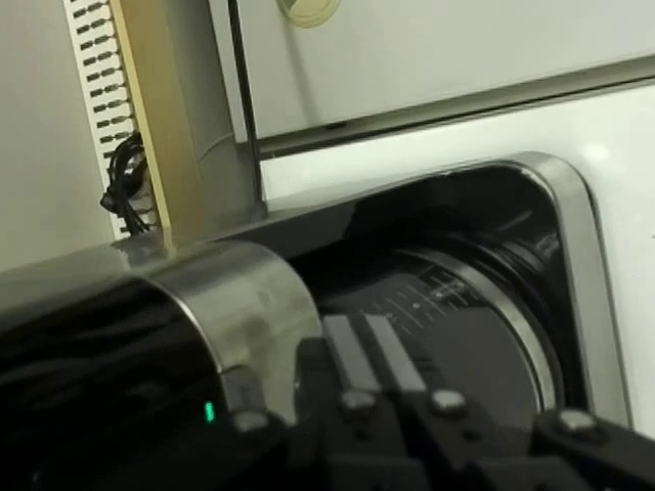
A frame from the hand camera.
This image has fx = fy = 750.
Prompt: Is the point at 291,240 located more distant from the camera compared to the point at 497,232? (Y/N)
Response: N

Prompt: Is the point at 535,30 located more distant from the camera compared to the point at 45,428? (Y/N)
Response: Y

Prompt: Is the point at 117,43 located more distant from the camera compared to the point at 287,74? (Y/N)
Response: N

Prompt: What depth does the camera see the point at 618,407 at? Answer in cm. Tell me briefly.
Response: I'd say 39.3 centimeters.

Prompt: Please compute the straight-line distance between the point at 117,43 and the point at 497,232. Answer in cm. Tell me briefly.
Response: 34.1 centimeters

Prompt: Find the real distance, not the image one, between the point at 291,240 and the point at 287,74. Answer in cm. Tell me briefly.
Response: Somewhere around 39.1 centimeters.

